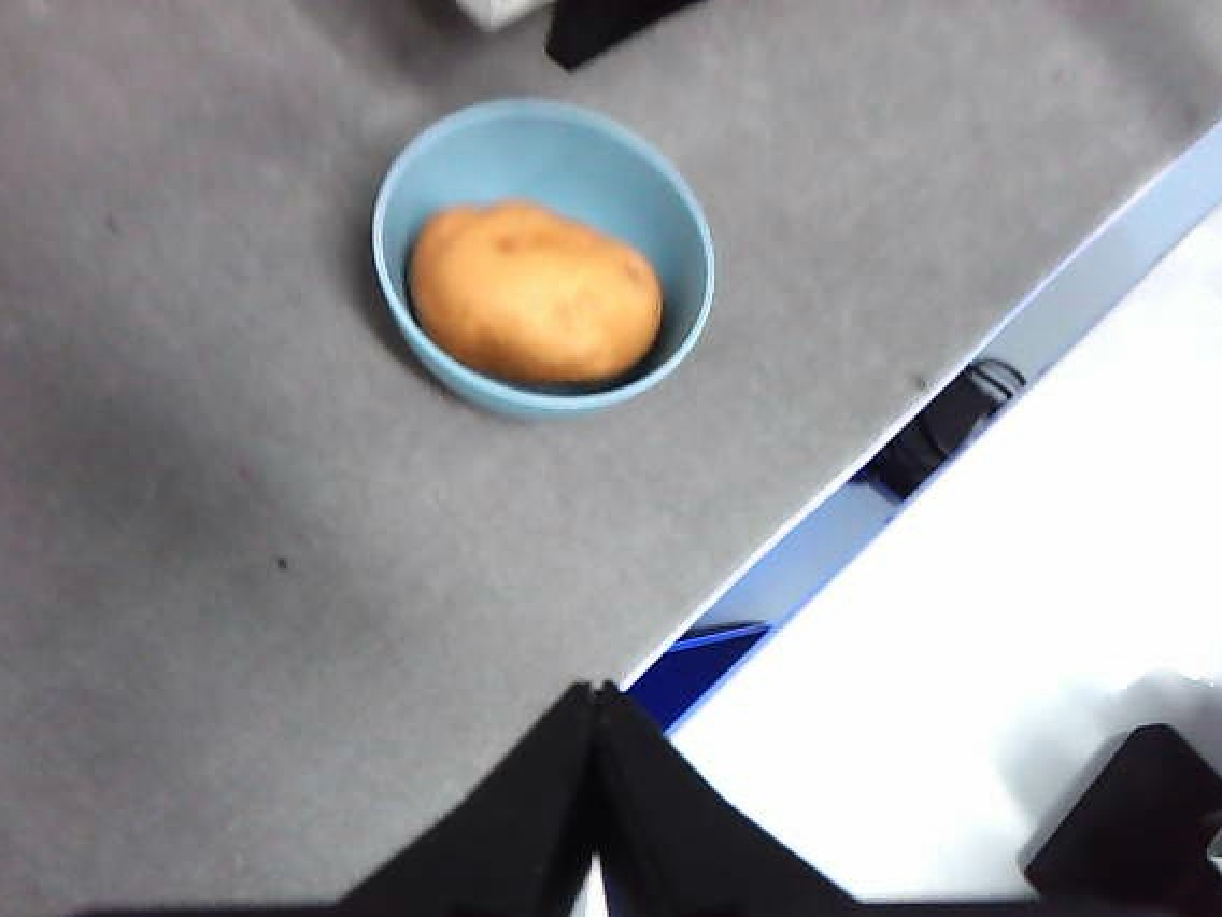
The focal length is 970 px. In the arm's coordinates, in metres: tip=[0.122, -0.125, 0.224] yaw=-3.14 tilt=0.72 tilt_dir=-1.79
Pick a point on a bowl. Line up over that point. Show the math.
Bowl: pixel (620, 181)
Where the gripper would land: (472, 824)
Gap right in the picture ≈ 0.044 m
Gap up in the picture ≈ 0.231 m
Picture right, in the arm's axes = (cos(yaw), sin(yaw)) = (cos(-3.14), sin(-3.14)) = (-1.000, -0.002)
Picture up, in the arm's axes = (-sin(yaw), cos(yaw)) = (0.002, -1.000)
Move = gap right × picture right + gap up × picture up = 0.044 × (-1.000, -0.002) + 0.231 × (0.002, -1.000) = (-0.044, -0.231) m
New position = tip + move = (0.122, -0.125) + (-0.044, -0.231) = (0.078, -0.356) m
Length of the move = √((-0.044)² + (-0.231)²) = 0.235 m
Lined up before the move (within 0.02 m)? 0.235 ≥ 0.02, so no
